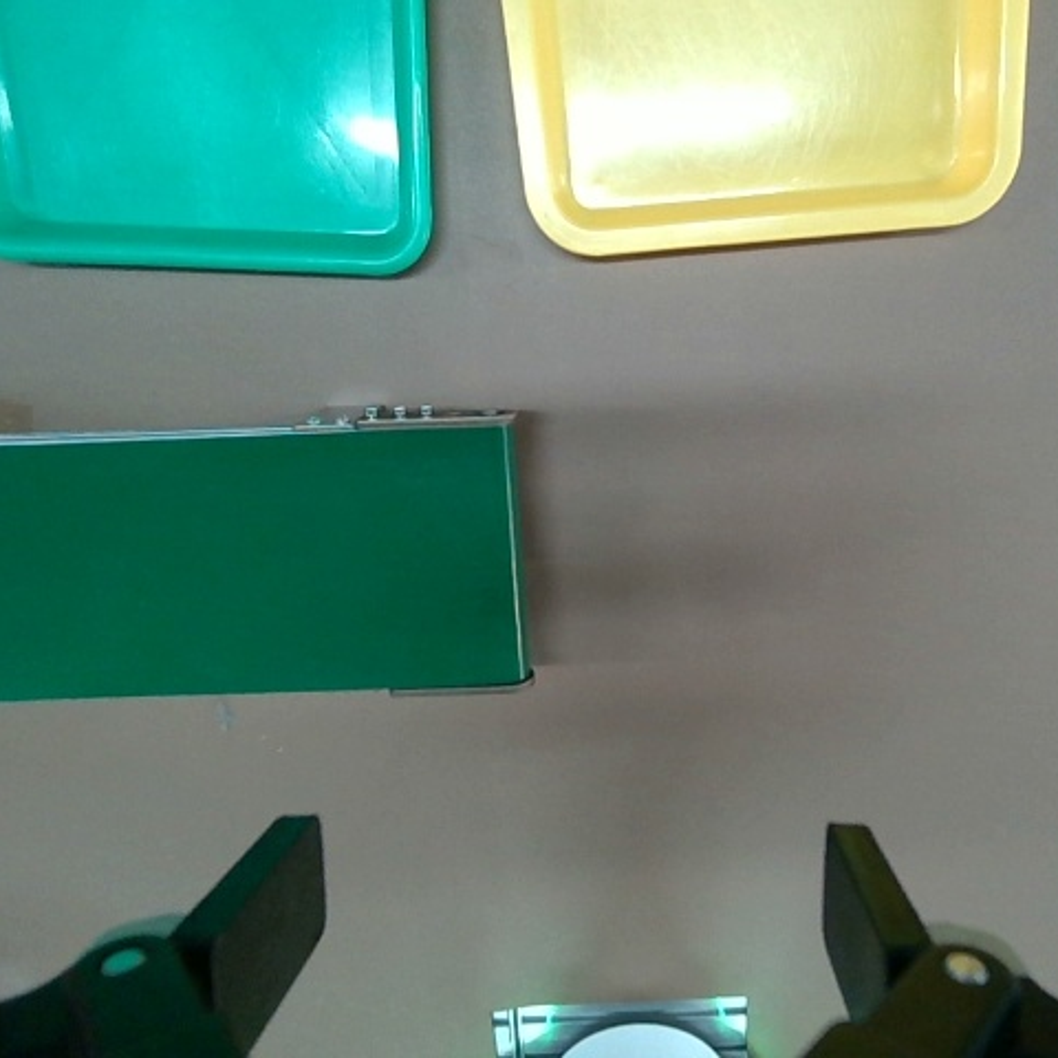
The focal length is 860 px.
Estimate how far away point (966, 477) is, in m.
0.53
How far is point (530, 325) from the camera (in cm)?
49.4
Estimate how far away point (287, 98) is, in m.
0.45
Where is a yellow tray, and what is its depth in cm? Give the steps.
Location: (684, 122)
Endpoints: (519, 127), (1019, 127)
Apparent size = 1019 - 519 = 500 px
Real size ≈ 26.4 cm
Depth = focal length × real size / apparent size = 860 × 26.4 / 500 = 45.4 cm
